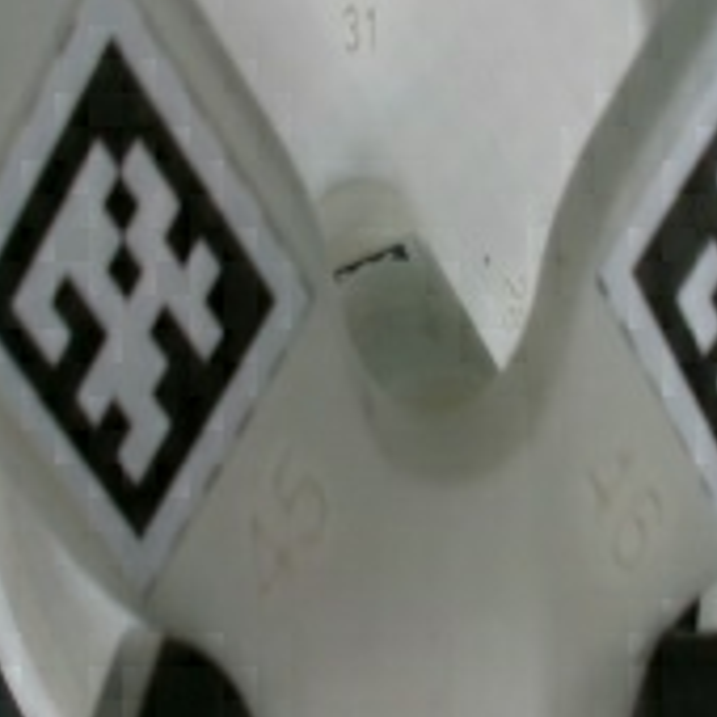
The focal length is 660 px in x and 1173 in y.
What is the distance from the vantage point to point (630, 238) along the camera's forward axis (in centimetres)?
6.1

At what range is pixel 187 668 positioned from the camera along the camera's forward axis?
0.074 m

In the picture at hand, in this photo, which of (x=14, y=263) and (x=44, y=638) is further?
(x=44, y=638)

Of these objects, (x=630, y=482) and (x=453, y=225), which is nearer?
(x=630, y=482)

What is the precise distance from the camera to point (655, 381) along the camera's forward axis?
64mm

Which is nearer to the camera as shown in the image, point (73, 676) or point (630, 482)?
point (630, 482)

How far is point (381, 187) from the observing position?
176 millimetres

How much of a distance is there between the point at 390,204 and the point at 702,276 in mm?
118

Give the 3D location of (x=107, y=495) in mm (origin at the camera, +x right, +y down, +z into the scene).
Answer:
(-23, 7, 64)

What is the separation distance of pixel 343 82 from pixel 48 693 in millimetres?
113

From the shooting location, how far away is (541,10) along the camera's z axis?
17.2 centimetres

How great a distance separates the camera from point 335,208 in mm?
172

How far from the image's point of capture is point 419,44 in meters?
0.170

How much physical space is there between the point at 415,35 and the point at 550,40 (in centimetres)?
3.7

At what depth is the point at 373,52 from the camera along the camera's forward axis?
170 mm

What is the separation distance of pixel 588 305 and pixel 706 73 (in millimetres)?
16

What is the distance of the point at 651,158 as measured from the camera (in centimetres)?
6.0

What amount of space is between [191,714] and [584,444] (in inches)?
1.71

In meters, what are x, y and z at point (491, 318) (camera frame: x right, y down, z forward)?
(0.037, -0.006, 0.185)

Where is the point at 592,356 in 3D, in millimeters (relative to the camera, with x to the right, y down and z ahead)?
(23, 0, 64)
